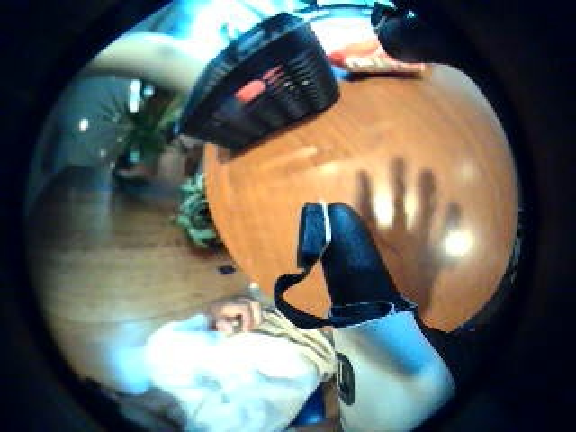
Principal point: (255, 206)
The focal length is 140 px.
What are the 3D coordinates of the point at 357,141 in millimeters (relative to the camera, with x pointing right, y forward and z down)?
(129, 142, -83)

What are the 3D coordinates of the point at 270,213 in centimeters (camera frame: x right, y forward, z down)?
(2.4, 22.1, 1.1)

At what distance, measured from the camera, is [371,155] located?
5.11 inches

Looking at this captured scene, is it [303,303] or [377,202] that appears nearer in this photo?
[377,202]

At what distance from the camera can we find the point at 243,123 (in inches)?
8.16

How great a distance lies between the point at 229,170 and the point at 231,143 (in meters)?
0.068

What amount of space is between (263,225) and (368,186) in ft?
0.527

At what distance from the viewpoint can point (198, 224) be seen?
1.056m

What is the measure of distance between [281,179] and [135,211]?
180.2 centimetres

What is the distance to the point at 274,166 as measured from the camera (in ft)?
0.740

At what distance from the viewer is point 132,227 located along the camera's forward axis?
99.1 centimetres

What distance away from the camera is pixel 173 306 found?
0.510m

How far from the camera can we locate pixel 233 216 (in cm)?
28.3

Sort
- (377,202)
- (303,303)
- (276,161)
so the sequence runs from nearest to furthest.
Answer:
1. (377,202)
2. (303,303)
3. (276,161)

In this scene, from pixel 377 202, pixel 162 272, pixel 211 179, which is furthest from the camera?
pixel 162 272

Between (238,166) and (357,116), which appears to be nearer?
(357,116)

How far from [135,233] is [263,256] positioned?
1.276m

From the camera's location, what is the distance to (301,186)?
191 mm

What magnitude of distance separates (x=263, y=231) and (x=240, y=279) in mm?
829

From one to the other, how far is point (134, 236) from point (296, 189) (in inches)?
50.68

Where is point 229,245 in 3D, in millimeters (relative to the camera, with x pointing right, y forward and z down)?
(-55, 283, 82)

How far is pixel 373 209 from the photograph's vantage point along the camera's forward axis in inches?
4.99

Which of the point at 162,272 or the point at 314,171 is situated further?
the point at 162,272
